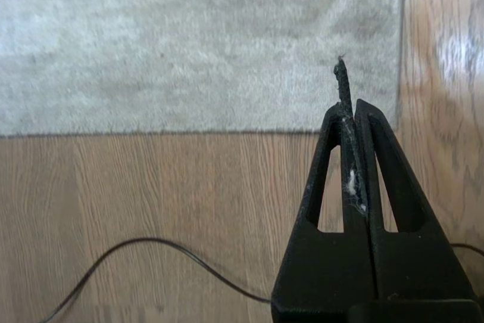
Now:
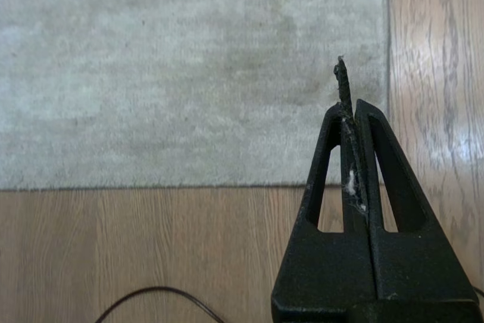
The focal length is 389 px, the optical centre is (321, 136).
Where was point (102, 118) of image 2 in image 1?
[63, 55]
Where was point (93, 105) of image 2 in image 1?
[50, 38]
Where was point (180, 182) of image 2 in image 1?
[162, 128]
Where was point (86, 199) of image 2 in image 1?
[59, 146]
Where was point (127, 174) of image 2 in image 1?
[101, 119]
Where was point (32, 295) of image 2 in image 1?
[20, 244]
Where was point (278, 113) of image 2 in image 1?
[270, 48]
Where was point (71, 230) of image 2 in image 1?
[49, 180]
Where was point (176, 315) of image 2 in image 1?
[171, 263]
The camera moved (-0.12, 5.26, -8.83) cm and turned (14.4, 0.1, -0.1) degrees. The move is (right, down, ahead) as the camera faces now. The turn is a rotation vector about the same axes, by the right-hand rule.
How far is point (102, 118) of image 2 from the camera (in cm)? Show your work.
In image 1: (63, 55)
Lens distortion: small
With the camera's turn undone = (63, 55) rotated by (-14.4, -0.1, 0.1) degrees = (67, 153)
Disparity in x = 67 - 102 = -35 px
Pixels from centre = 67 - 321 = -254 px
Depth = (focal length · move right - pixels from centre · move ahead) / disparity = (389 · (-0.12) - (-254) · (-8.83)) / (-35) = (-46.68 - 2242.82) / (-35) = -2289.5 / (-35) = 65.4 cm
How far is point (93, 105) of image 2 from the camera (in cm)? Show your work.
In image 1: (50, 38)
Lens distortion: small
With the camera's turn undone = (50, 38) rotated by (-14.4, -0.1, 0.1) degrees = (57, 137)
Disparity in x = 57 - 93 = -36 px
Pixels from centre = 57 - 321 = -264 px
Depth = (focal length · move right - pixels from centre · move ahead) / disparity = (389 · (-0.12) - (-264) · (-8.83)) / (-36) = (-46.68 - 2331.12) / (-36) = -2377.8 / (-36) = 66.1 cm
